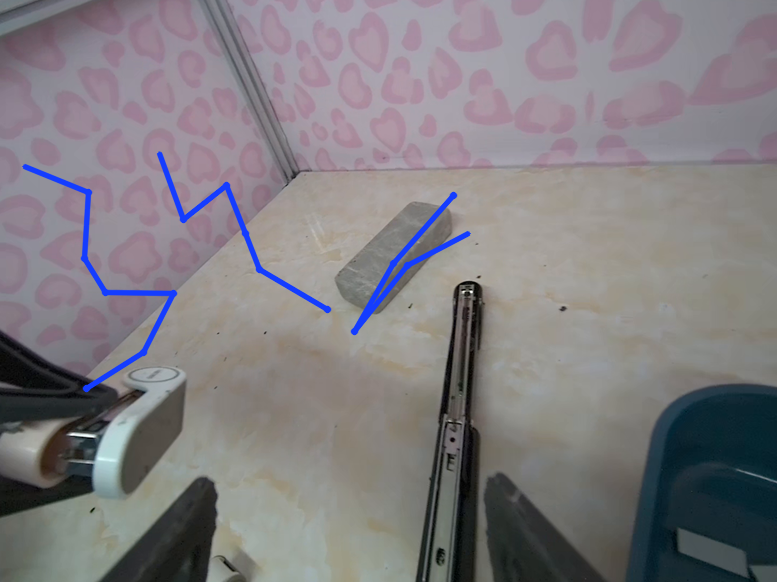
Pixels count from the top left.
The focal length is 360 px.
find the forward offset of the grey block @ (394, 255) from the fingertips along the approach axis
33.7 centimetres
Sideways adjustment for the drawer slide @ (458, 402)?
9.1 centimetres to the right
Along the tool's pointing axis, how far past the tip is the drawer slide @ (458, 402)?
15.5 centimetres
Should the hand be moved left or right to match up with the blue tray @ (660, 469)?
right
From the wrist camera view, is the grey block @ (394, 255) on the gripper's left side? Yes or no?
no
